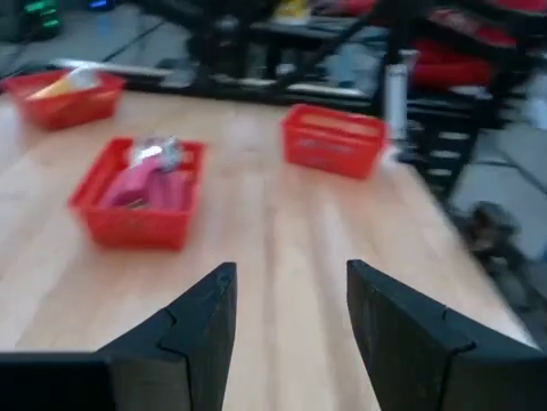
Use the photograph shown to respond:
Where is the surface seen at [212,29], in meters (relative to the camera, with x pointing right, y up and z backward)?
(-0.116, 0.333, -0.693)

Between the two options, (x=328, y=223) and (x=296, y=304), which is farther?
(x=328, y=223)

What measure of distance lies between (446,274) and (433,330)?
1.300ft

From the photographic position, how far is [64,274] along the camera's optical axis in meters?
0.332

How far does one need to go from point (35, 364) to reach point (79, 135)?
0.612 m

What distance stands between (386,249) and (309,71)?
0.434 m

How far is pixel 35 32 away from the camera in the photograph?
12.343 ft

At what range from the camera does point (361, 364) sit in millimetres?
306

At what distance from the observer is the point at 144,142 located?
1.386ft

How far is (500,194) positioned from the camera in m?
1.932

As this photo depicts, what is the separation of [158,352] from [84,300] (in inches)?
11.81

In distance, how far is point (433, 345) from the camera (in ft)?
0.209

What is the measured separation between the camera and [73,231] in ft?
1.256

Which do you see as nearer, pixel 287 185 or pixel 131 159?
pixel 131 159

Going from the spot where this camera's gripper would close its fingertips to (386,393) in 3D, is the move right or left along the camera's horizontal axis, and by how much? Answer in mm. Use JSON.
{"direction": "right", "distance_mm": 21}

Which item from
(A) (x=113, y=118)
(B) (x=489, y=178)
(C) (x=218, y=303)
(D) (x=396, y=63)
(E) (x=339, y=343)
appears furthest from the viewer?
(B) (x=489, y=178)

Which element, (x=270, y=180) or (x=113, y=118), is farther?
(x=113, y=118)

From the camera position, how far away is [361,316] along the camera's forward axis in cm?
9.4

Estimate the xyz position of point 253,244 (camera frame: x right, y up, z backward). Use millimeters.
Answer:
(-23, -44, -411)

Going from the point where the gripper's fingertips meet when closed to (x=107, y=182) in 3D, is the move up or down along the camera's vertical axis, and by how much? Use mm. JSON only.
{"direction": "up", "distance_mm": 46}

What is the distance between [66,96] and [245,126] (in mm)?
302

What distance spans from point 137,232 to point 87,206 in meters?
0.051

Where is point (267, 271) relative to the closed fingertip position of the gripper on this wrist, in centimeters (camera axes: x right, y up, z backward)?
(-1.1, -4.8, -27.1)

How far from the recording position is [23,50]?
11.061ft

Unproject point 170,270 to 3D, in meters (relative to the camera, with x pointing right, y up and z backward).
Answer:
(-0.102, -0.064, -0.359)

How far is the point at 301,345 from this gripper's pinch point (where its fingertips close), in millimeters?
225

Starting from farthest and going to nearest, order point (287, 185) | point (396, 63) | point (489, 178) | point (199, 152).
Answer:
point (489, 178) > point (396, 63) > point (287, 185) > point (199, 152)
